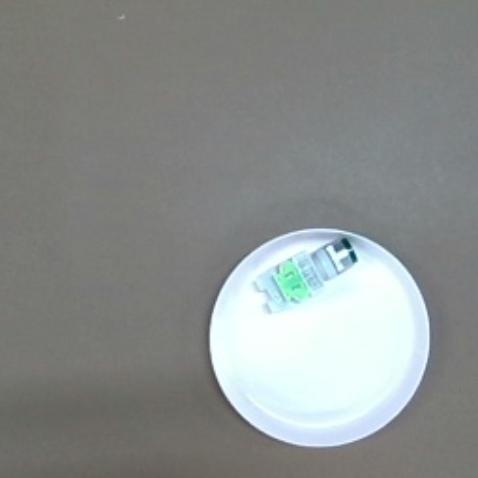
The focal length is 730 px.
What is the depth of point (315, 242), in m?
0.609
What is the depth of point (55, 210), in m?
0.629
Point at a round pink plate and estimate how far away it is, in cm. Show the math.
Pixel: (334, 381)
Edge pixels: (209, 338), (430, 338)
Span in pixels = 430 − 209 = 221 px
Real span ≈ 18.8 cm
Depth = focal length × real span ÷ span in pixels = 730 × 18.8 ÷ 221 = 62.1 cm
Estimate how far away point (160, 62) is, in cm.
61.4
